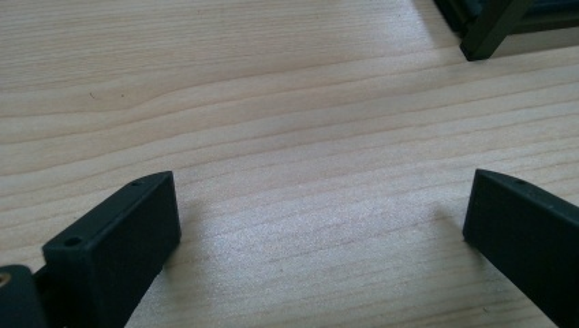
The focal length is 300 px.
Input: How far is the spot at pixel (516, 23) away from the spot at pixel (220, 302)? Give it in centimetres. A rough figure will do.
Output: 11 centimetres
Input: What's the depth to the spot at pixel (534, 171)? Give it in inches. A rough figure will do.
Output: 3 inches
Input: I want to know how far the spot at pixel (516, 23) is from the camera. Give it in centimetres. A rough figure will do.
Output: 9 centimetres
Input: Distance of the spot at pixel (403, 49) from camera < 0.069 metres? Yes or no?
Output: no
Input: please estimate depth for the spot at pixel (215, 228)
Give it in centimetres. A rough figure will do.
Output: 7 centimetres
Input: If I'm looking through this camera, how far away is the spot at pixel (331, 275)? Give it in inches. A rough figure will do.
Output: 3 inches
